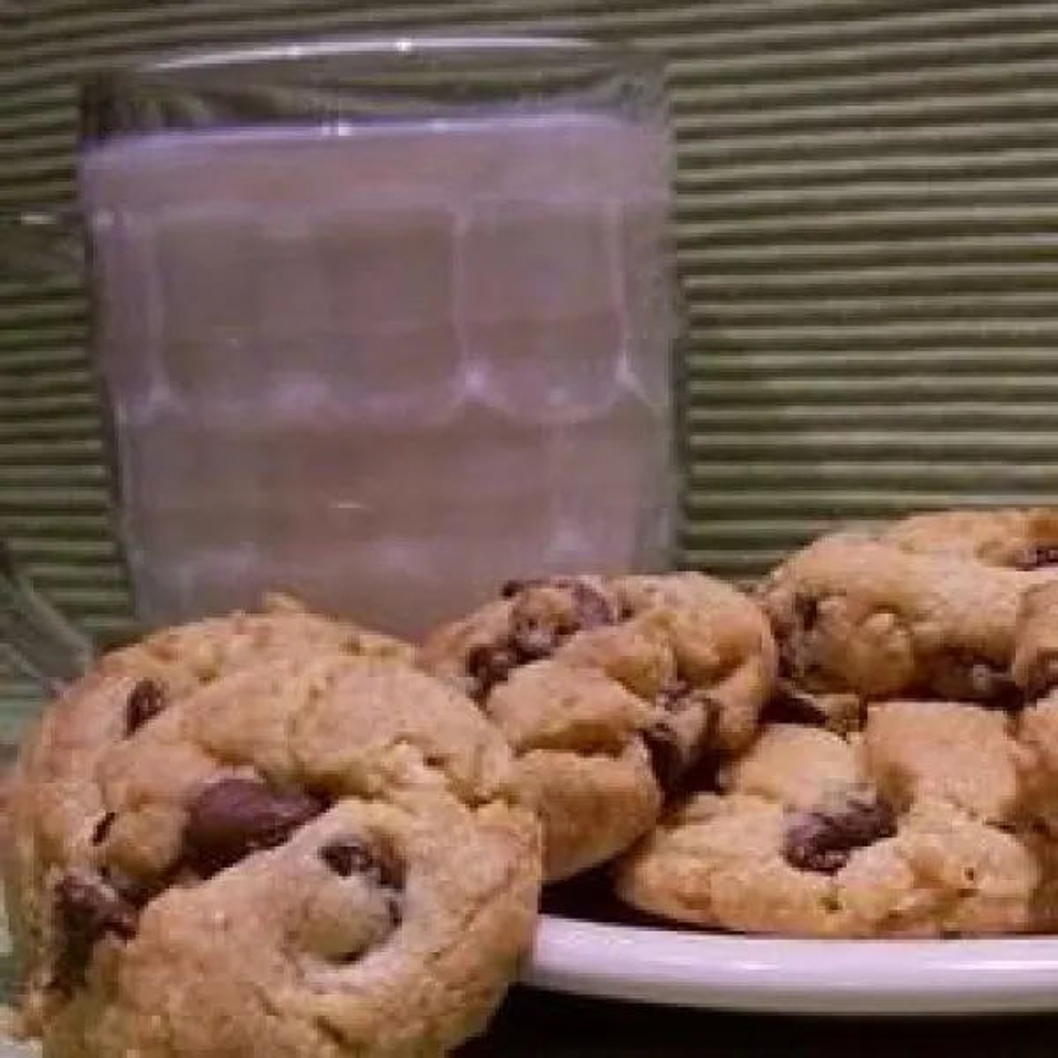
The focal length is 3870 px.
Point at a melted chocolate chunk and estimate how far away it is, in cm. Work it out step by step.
Location: (538, 630)
Opposite edges: (468, 672), (602, 593)
Span in pixels = sqrt((602 - 468)**2 + (672 - 593)**2) = 156 px
Actual span ~ 2.1 cm
Distance from the camera = focal length * actual span / span in pixels = 3870 * 2.1 / 156 = 52.1 cm
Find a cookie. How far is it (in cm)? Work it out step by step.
Location: (854, 833)
Opposite edges: (618, 868), (1020, 812)
Span in pixels = sqrt((1020 - 618)**2 + (868 - 812)**2) = 406 px
Actual span ~ 5.1 cm
Distance from the camera = focal length * actual span / span in pixels = 3870 * 5.1 / 406 = 48.6 cm
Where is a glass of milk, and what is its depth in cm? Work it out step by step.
Location: (381, 318)
Opposite edges: (101, 371), (667, 270)
Span in pixels = sqrt((667 - 101)**2 + (371 - 270)**2) = 575 px
Actual span ~ 8.6 cm
Distance from the camera = focal length * actual span / span in pixels = 3870 * 8.6 / 575 = 57.9 cm
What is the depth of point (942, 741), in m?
0.503
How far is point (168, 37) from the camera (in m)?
0.720
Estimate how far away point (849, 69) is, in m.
0.662
